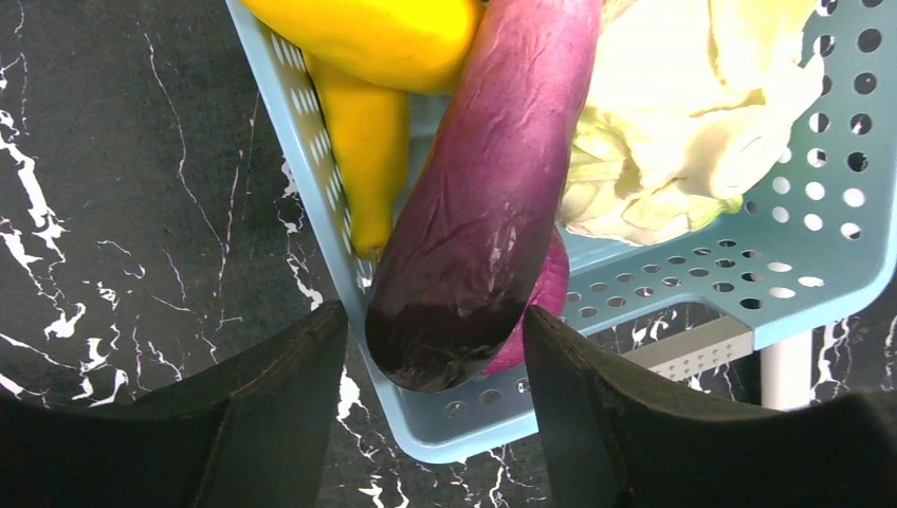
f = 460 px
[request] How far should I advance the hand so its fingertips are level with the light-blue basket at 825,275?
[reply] 1.4 inches.
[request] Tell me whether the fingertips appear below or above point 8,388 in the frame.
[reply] Above.
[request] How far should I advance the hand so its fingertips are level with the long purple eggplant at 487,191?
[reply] 0.2 inches.
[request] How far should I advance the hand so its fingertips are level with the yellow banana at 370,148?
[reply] 2.3 inches.
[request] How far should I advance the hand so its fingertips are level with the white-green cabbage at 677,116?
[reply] 1.8 inches.
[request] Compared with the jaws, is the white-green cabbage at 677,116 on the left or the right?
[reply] Right.
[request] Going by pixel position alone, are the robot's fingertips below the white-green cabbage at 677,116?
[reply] Yes.
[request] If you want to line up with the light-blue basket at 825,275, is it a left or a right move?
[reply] Right.
